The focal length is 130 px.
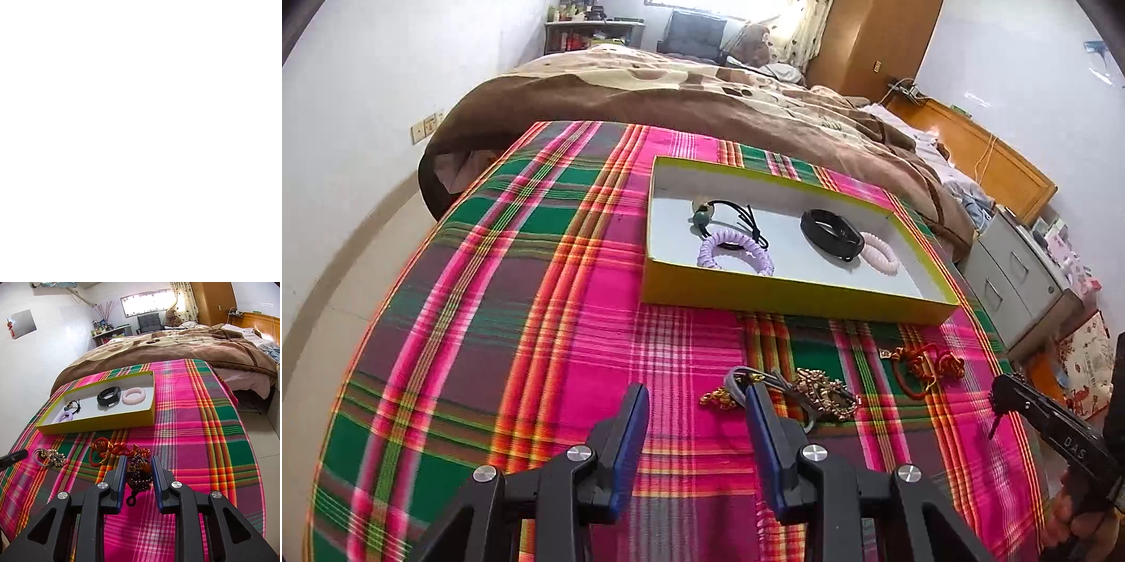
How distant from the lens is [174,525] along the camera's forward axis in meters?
0.098

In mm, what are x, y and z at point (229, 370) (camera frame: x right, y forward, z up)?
(509, 581, 294)

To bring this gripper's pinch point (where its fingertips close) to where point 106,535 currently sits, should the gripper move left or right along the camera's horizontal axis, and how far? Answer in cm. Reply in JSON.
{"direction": "left", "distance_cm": 3.5}

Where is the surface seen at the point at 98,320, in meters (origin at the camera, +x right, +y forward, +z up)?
(-0.907, 2.230, 2.284)

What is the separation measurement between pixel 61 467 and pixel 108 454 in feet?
0.297

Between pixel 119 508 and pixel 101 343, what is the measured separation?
3.025 m

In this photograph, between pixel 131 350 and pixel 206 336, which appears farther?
pixel 206 336

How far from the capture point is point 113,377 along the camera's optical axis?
0.407m

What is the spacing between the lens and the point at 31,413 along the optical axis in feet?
3.753

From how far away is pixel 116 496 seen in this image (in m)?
0.068

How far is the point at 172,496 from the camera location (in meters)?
0.069

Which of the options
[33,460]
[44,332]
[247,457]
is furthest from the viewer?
[44,332]

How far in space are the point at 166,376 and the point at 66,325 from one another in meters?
2.299

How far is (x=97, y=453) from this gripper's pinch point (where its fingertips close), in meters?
0.091

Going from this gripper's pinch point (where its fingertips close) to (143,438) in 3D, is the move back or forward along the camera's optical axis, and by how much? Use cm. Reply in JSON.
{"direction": "forward", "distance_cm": 6.5}

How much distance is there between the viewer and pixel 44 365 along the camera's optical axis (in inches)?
50.26

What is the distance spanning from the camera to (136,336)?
1644 mm

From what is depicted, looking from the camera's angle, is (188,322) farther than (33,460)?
Yes

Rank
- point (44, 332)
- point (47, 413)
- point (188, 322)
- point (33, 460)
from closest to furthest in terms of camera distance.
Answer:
point (33, 460) → point (47, 413) → point (44, 332) → point (188, 322)

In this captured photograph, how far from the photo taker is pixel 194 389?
25.3 centimetres

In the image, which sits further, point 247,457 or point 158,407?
point 158,407

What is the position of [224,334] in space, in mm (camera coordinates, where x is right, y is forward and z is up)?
(791, 849, 829)

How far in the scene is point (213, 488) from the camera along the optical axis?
11.5cm

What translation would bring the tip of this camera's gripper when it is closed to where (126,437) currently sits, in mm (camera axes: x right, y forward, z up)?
(-19, 74, 17)

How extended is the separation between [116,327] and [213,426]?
9.986 ft

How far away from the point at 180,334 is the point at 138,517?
1437mm

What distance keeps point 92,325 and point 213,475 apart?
10.474 feet
